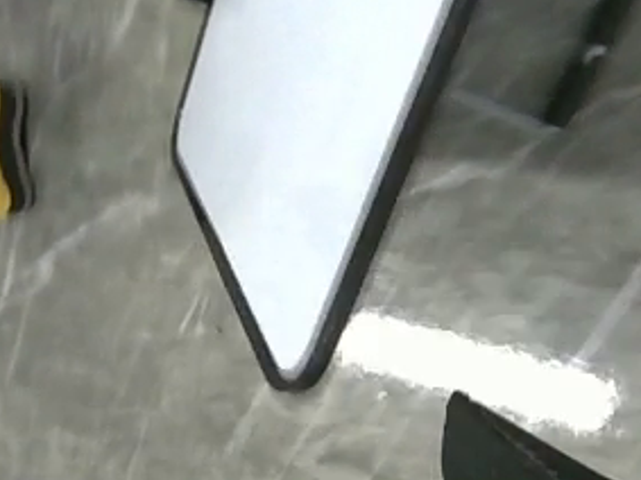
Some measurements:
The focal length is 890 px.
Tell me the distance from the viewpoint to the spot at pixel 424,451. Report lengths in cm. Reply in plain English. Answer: Somewhere near 37.4 centimeters.
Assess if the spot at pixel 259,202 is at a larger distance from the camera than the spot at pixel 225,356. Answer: nope
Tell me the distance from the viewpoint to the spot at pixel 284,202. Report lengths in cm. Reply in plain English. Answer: The depth is 24.4 centimeters.
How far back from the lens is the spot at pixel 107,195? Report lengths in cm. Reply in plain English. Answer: Around 45.1 centimeters.
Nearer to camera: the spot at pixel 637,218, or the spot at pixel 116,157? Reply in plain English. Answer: Closer: the spot at pixel 637,218
